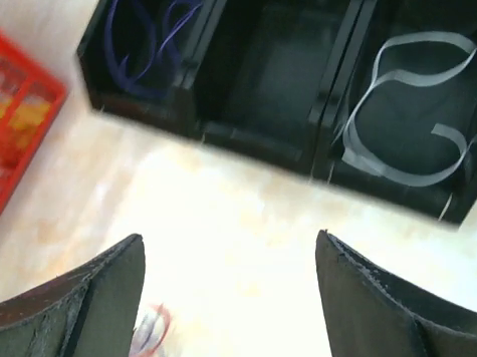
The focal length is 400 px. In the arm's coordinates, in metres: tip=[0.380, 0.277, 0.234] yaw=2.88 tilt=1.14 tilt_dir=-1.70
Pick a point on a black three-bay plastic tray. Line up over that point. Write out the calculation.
Black three-bay plastic tray: at (257, 74)
Going straight down, the gripper lands at: (302, 268)
Error right in the picture: about -0.038 m
Error up in the picture: about 0.191 m
Picture right, in the arm's axes = (cos(yaw), sin(yaw)) = (cos(2.88), sin(2.88)) = (-0.966, 0.259)
Picture up, in the arm's axes = (-sin(yaw), cos(yaw)) = (-0.259, -0.966)
Move = error right * picture right + error up * picture up = -0.038 * (-0.966, 0.259) + 0.191 * (-0.259, -0.966) = (-0.013, -0.194) m
New position = tip + move = (0.380, 0.277) + (-0.013, -0.194) = (0.367, 0.083) m
Distance to move = sqrt((-0.013)^2 + (-0.194)^2) = 0.194 m
Lined up before the move (within 0.02 m)? 0.194 >= 0.02, so no
